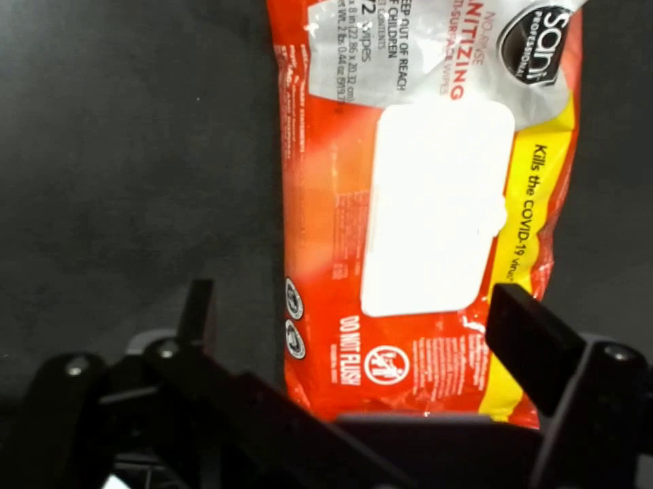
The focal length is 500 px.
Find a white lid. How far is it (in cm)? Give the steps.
Position in the image: (439, 211)
Opposite edges: (369, 202), (506, 216)
Size in the image = sqrt((506 - 369)**2 + (216 - 202)**2) = 138 px
Real size ~ 6.5 cm
Distance from the camera = focal length * real size / size in the image = 500 * 6.5 / 138 = 23.6 cm
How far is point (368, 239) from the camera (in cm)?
24.4
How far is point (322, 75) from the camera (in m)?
0.213
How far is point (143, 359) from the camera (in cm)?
11.0
